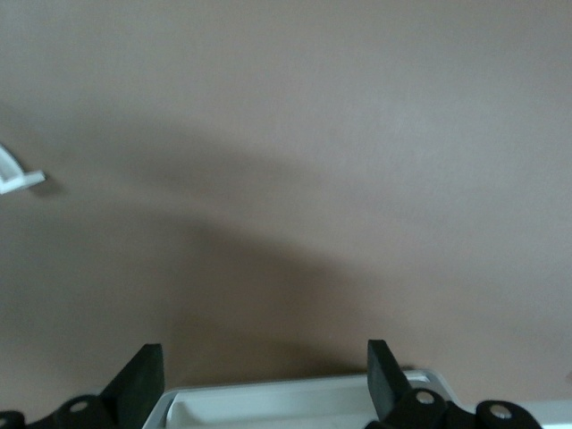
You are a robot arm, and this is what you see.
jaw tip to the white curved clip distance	279mm
